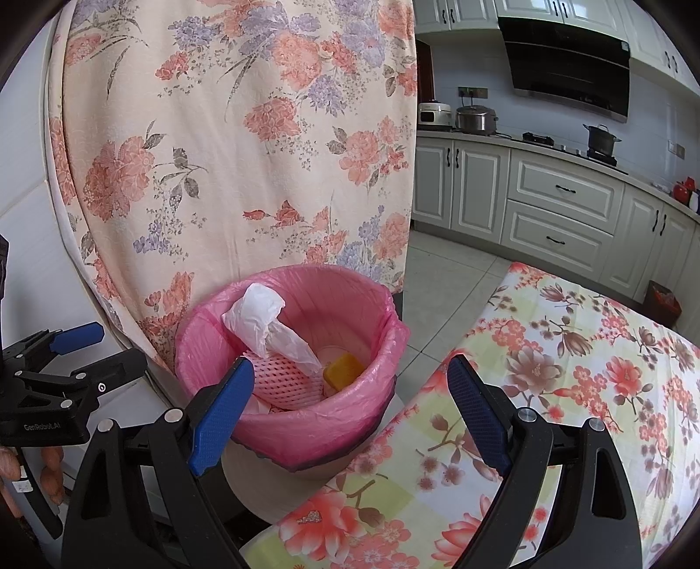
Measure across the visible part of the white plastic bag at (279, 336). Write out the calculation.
Real size ≈ 13.8 cm
Endpoints: (239, 299), (321, 375)
Size in pixels = √((321 − 239)² + (375 − 299)²) = 112 px
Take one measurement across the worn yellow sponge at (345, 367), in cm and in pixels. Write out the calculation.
Real size ≈ 4.8 cm
Endpoints: (329, 384), (356, 358)
Size in pixels = √((356 − 329)² + (384 − 358)²) = 37 px
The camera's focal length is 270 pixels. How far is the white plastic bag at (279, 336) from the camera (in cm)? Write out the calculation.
Distance = focal length × real size ÷ size in pixels = 270 × 13.8 ÷ 112 = 33.3 cm
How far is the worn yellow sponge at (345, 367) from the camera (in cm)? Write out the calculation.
Distance = focal length × real size ÷ size in pixels = 270 × 4.8 ÷ 37 = 35.0 cm
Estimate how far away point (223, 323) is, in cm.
32.7
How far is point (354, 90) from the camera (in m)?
0.401
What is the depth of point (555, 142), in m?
1.276
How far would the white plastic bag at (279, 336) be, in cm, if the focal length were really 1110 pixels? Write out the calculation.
Distance = focal length × real size ÷ size in pixels = 1110 × 13.8 ÷ 112 = 136.8 cm
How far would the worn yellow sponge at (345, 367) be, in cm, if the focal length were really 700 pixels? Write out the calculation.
Distance = focal length × real size ÷ size in pixels = 700 × 4.8 ÷ 37 = 90.8 cm
